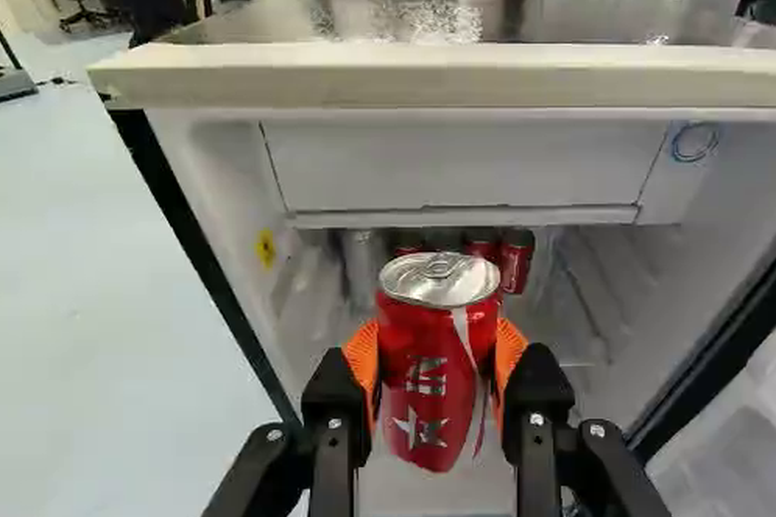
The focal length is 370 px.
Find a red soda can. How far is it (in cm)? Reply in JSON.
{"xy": [438, 298], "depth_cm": 15.5}
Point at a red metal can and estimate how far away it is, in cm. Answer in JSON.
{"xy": [479, 240], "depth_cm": 54.4}
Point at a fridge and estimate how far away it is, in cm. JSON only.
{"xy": [694, 162], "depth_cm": 32.0}
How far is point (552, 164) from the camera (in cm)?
31.6
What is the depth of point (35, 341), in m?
1.028
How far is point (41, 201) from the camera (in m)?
1.599
